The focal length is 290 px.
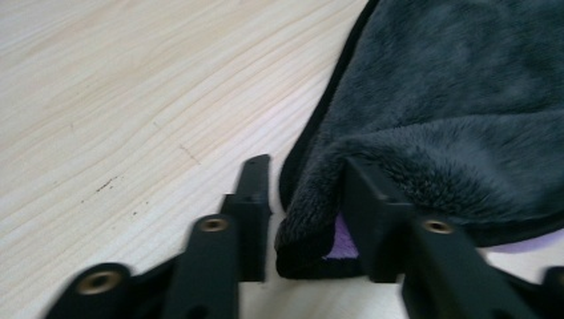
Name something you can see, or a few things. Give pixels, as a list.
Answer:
- cloth (440, 120)

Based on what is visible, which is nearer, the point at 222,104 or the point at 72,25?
the point at 222,104

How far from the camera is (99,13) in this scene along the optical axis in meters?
0.242

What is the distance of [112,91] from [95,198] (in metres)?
0.081

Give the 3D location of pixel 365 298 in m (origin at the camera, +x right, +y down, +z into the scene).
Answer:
(0.036, 0.061, 0.126)

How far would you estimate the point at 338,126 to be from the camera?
0.535 feet

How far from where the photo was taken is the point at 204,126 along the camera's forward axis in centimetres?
17.7

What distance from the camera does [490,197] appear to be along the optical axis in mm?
118

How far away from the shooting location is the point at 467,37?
0.672 feet

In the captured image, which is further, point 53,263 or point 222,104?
point 222,104

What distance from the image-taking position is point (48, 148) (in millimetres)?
171

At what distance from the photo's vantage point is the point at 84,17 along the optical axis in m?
0.239

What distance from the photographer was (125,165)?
6.43 inches

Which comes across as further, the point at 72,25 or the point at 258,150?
the point at 72,25

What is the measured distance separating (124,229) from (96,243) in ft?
0.046

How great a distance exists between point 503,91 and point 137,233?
0.229 metres

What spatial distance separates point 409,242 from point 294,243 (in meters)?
0.045

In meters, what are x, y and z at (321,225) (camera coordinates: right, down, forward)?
(0.014, 0.023, 0.102)
